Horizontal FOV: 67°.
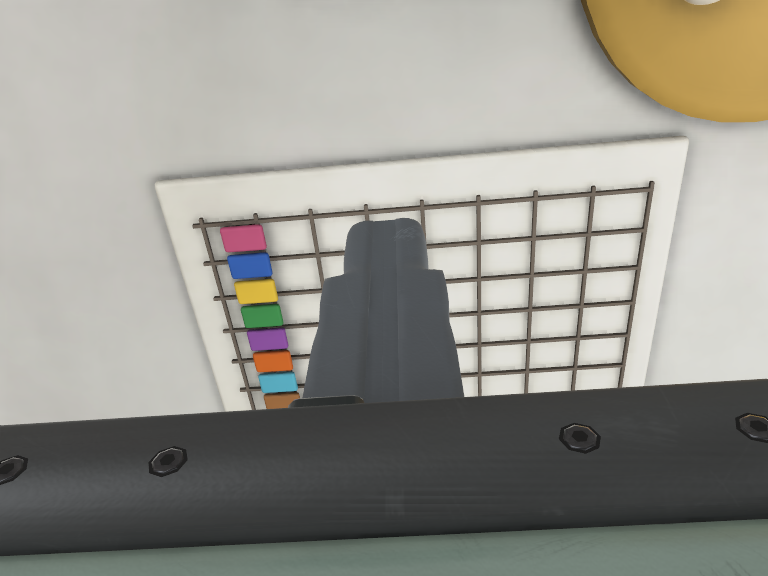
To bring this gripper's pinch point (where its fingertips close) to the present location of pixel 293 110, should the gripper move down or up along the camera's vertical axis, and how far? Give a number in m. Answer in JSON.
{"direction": "up", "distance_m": 0.073}

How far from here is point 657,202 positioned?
0.290 metres

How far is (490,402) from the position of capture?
0.076 metres

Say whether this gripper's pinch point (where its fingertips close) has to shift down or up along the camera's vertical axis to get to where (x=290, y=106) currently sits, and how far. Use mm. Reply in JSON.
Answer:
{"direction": "up", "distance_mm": 75}

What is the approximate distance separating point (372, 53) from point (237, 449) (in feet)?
0.740

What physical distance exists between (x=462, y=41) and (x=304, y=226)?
115 millimetres

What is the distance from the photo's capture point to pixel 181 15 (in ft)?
0.829

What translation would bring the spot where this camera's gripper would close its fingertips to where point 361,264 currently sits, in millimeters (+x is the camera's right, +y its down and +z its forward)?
(-6, 5, -26)

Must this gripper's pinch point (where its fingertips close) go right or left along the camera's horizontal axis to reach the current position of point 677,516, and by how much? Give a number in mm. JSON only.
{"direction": "right", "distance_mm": 30}

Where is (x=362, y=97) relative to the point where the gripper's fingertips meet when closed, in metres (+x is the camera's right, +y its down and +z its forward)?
(-0.011, -0.078, 0.107)

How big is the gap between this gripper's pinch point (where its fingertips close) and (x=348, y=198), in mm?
132

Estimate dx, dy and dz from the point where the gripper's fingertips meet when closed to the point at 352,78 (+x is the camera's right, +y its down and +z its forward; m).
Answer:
(-0.015, -0.085, 0.102)

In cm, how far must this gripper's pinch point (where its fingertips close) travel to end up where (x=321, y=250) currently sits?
14.6

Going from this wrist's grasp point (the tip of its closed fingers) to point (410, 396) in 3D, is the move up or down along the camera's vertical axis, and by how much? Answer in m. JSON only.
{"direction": "down", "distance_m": 0.028}

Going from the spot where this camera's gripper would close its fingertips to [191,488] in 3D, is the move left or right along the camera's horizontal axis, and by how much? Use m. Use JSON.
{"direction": "left", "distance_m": 0.024}

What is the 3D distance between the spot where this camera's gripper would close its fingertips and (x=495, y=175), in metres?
0.138

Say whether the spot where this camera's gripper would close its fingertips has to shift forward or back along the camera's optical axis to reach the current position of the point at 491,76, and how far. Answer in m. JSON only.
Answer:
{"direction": "forward", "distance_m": 0.101}

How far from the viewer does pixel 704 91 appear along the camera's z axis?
0.253 m

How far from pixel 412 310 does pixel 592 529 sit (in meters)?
0.063

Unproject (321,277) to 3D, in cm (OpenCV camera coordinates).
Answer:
(-3.3, -0.6, 31.1)
